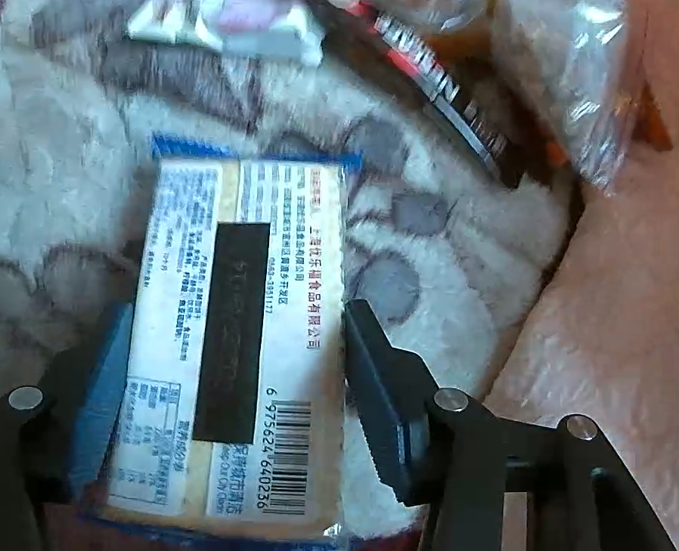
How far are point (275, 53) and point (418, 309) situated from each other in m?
0.102

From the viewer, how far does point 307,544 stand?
0.093 m

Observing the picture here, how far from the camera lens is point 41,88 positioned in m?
0.160

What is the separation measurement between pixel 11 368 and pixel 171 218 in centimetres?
9.1

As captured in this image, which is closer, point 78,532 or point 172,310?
point 172,310

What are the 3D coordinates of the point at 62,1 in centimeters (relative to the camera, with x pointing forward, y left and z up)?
(16.3, 12.6, 12.8)

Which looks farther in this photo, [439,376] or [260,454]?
[439,376]

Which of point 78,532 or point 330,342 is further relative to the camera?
point 78,532

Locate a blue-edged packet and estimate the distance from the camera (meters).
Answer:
(241,333), 0.107 meters

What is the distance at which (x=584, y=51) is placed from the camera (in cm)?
12.7

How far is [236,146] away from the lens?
0.160 metres

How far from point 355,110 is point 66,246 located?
114mm

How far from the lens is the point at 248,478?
0.096 metres

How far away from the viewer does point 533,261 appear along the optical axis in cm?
16.8

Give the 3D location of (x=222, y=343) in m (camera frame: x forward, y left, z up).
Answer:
(0.105, 0.026, -0.016)

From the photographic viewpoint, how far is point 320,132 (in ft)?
0.513

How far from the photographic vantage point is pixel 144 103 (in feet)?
0.523
